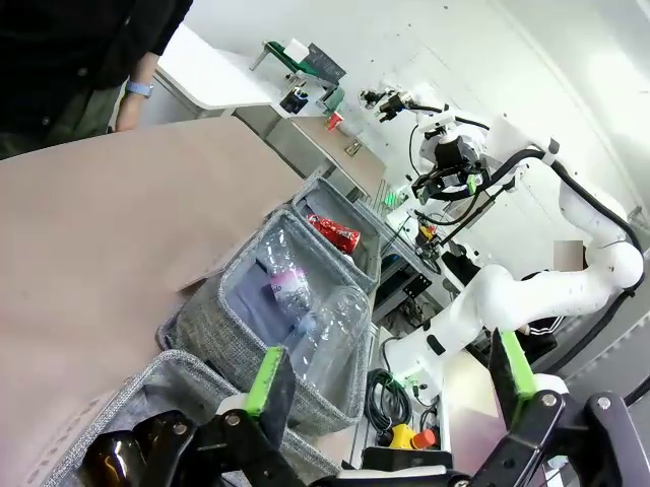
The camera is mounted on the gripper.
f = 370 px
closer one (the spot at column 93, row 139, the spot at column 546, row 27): The spot at column 93, row 139.
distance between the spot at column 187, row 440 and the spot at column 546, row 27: 3.546 meters.
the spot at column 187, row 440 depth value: 0.085 meters.
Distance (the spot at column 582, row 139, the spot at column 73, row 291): 3.528 meters.
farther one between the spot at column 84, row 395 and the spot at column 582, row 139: The spot at column 582, row 139.
